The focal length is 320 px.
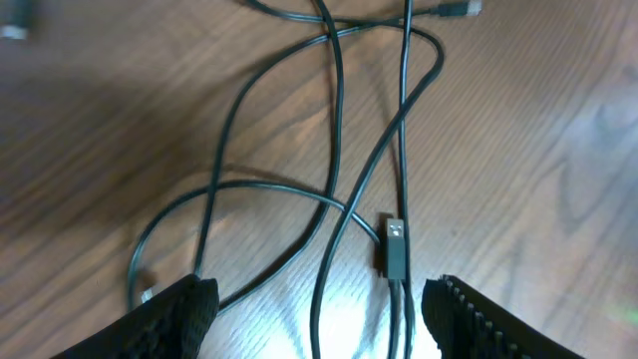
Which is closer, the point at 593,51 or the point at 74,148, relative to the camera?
the point at 74,148

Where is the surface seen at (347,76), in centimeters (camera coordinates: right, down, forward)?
(1.9, -7.5, 23.3)

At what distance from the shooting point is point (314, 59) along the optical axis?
0.227 m

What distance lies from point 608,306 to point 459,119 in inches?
8.19

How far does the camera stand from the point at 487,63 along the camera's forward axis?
26.9 cm

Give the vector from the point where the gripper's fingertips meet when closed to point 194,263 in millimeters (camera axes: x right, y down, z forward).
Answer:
(-74, 16, 96)

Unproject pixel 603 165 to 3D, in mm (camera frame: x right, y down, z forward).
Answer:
(257, -14, 291)

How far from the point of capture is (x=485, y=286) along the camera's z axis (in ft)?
0.799

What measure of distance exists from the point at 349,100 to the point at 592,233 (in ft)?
0.801

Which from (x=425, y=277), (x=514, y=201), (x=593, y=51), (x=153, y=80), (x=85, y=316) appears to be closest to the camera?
(x=85, y=316)

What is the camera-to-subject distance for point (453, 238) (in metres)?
0.241

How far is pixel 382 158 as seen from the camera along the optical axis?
23.3 centimetres

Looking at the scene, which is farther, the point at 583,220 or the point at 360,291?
the point at 583,220

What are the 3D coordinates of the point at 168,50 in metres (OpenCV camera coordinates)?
(-0.096, -0.081, 0.202)

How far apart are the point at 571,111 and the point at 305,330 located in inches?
11.61

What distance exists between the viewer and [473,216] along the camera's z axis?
247mm

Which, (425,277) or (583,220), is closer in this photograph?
(425,277)

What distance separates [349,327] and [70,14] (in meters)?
0.257

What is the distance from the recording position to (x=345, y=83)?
23.1 cm

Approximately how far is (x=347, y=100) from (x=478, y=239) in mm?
145

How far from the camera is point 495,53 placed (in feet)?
0.893

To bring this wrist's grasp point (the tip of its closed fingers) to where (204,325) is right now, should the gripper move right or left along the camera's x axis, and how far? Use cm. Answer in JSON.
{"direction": "left", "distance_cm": 3.6}

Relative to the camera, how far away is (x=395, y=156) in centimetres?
23.5

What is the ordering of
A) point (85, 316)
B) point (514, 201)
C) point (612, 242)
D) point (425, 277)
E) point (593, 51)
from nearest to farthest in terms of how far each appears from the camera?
point (85, 316) → point (425, 277) → point (514, 201) → point (612, 242) → point (593, 51)

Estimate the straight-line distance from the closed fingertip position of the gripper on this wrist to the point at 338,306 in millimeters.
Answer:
127

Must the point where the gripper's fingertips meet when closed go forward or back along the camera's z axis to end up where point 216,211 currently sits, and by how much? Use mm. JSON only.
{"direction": "forward", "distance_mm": 103}

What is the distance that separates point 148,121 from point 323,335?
172mm
